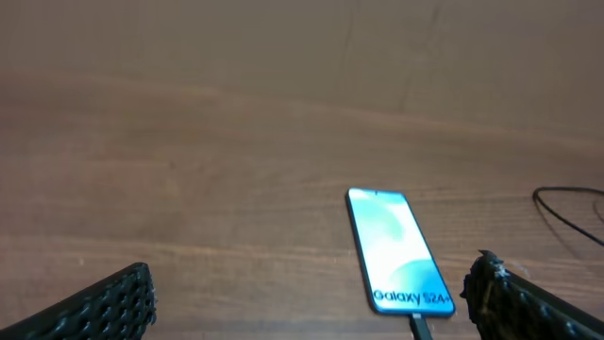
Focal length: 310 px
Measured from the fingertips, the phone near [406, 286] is 211 mm away.
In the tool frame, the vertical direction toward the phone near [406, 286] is down.
